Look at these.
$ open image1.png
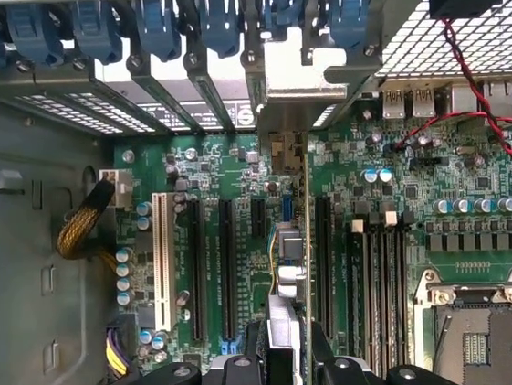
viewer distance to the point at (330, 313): 0.23 m
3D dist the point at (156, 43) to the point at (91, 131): 0.12 m
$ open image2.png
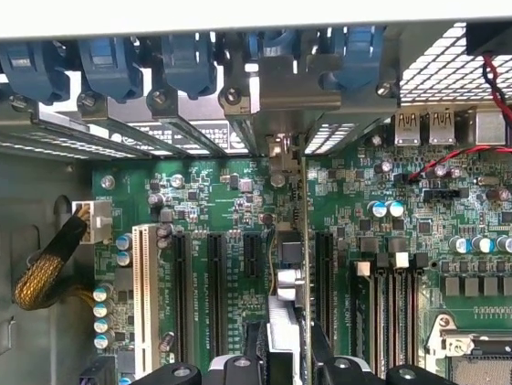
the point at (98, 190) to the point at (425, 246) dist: 0.19 m
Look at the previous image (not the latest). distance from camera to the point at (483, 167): 0.23 m
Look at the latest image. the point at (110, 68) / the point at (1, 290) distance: 0.12 m
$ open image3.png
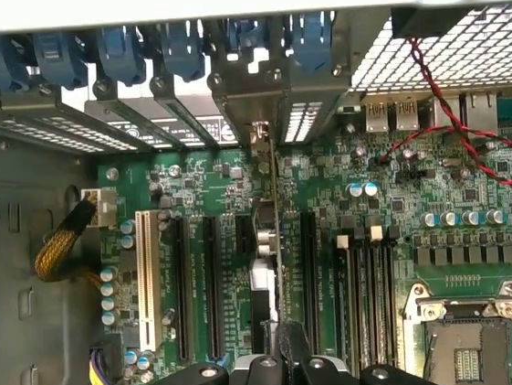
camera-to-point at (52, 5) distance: 0.08 m
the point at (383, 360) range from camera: 0.22 m
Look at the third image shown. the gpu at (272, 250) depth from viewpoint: 0.18 m
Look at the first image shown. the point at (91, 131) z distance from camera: 0.21 m
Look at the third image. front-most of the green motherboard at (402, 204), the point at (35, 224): the point at (35, 224)
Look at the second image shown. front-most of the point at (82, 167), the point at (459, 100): the point at (459, 100)
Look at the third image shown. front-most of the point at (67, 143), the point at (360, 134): the point at (67, 143)
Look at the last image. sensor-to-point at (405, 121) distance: 0.21 m
